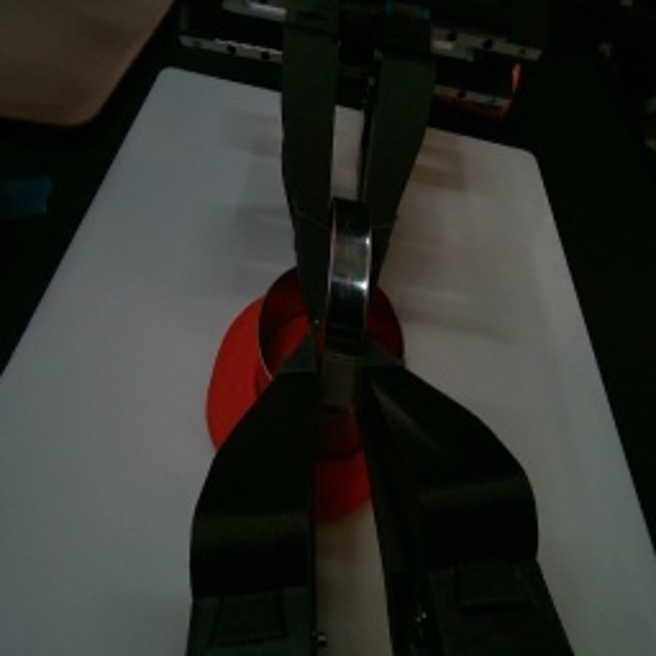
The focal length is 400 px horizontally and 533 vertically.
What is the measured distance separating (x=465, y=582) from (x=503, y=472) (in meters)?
0.017

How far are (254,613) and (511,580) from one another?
0.045 m

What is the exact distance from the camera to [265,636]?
0.065m

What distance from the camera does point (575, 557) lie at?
0.157 metres

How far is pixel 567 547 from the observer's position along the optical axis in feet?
0.520

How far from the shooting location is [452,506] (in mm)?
73

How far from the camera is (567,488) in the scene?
169 millimetres

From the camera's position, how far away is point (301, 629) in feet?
0.219

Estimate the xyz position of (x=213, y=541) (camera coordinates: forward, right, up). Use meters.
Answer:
(0.070, -0.021, -0.028)

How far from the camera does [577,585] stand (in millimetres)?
153

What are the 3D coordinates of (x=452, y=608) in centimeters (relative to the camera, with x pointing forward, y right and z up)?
(6.7, 2.1, -3.5)

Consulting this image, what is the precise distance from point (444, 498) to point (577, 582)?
12.0 centimetres

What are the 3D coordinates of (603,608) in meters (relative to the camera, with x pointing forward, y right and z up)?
(0.150, 0.104, -0.078)

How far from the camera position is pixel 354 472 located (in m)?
0.142

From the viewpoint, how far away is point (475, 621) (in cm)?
6.5
